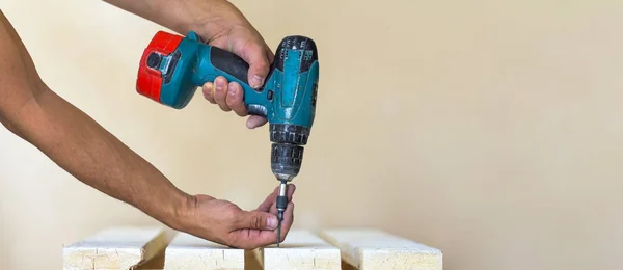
[request] Sanity check: how long is the metal drill bit really?
[A] 40 cm [B] 19 cm [C] 9 cm [D] 4 cm
[reply] [C] 9 cm
[request] Sanity check: how long is the drill handle at (232, 73) really?
[A] 6 cm [B] 12 cm
[reply] [B] 12 cm
[request] How wide is the rubber grip on handle at (229, 63), so I know how far to open the claw?
[A] 3 cm [B] 5 cm
[reply] [A] 3 cm
[request] I'm curious how wide the metal drill bit is.
[A] 1 cm [B] 2 cm
[reply] [A] 1 cm
